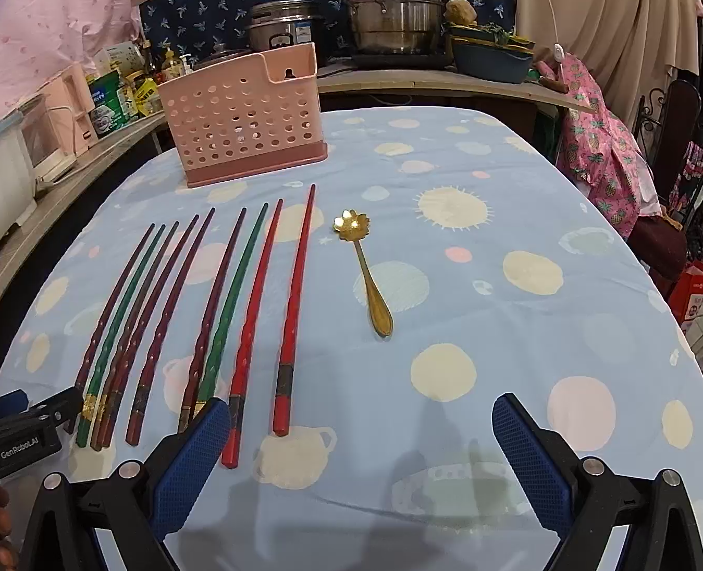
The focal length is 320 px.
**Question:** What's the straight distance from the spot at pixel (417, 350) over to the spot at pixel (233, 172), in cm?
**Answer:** 31.1 centimetres

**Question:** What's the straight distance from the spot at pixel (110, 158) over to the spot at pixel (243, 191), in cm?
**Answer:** 35.0 centimetres

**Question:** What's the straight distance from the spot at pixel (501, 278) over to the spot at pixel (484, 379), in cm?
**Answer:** 7.9 centimetres

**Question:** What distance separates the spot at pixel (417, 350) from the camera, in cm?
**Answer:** 17.3 centimetres

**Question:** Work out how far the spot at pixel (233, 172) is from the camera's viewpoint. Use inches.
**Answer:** 14.1 inches

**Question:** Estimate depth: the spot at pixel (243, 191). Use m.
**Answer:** 0.326 metres

